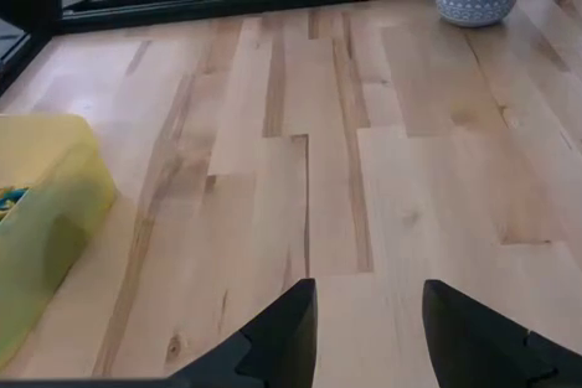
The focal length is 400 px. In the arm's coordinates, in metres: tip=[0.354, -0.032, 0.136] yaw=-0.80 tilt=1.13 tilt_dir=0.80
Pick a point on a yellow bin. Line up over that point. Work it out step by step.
Yellow bin: pixel (35, 150)
Going straight down, the gripper lands: below the picture
Offset right in the picture ≈ -0.263 m
Offset up in the picture ≈ 0.209 m
Picture right, in the arm's axes = (cos(yaw), sin(yaw)) = (cos(-0.80), sin(-0.80)) = (0.697, -0.717)
Picture up, in the arm's axes = (-sin(yaw), cos(yaw)) = (0.717, 0.697)
Move = offset right × picture right + offset up × picture up = -0.263 × (0.697, -0.717) + 0.209 × (0.717, 0.697) = (-0.033, 0.334) m
New position = tip + move = (0.354, -0.032) + (-0.033, 0.334) = (0.321, 0.302) m
Length of the move = √((-0.033)² + 0.334²) = 0.336 m
Lined up to begin with (within 0.02 m)? 0.336 ≥ 0.02, so no
